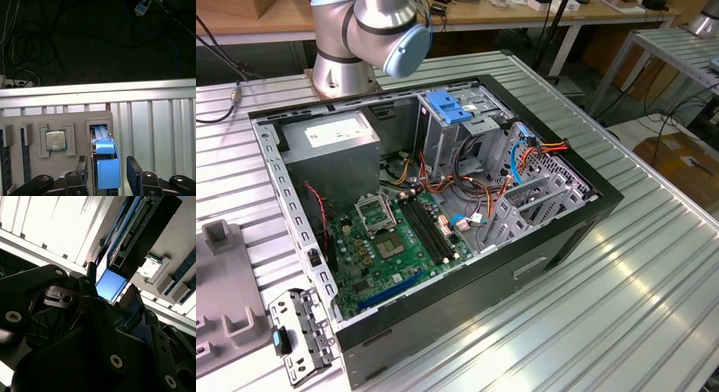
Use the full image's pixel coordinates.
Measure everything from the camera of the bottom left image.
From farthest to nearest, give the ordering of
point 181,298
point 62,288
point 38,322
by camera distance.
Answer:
point 38,322 > point 181,298 > point 62,288

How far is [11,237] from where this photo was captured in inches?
11.05

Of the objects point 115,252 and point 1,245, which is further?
point 1,245

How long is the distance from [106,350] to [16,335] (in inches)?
1.42

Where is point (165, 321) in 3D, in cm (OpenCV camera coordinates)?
(15.3, 6.1, 36.2)

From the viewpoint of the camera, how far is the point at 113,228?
9.49 inches

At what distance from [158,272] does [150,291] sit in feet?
0.151

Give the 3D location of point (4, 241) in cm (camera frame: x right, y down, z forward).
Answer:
(-16.6, -9.4, 28.7)

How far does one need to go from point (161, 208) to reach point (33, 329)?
1.604 meters

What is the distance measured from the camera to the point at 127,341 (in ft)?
0.285

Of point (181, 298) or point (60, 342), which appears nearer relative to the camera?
point (60, 342)

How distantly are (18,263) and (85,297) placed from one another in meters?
1.268

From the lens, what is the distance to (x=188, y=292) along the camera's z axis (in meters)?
0.290

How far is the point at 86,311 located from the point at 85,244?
0.713 feet

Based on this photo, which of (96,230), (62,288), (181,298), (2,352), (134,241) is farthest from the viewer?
(181,298)

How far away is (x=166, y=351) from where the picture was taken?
86mm

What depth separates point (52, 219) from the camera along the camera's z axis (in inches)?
10.41

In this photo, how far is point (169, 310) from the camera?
13.69 inches

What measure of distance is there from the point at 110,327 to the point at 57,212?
9.53 inches

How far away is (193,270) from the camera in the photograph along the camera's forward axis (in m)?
0.292

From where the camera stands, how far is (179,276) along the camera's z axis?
275mm

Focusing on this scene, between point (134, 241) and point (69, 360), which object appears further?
point (134, 241)

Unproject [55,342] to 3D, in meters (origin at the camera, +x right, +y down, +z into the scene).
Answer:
(-0.018, 0.021, 0.069)
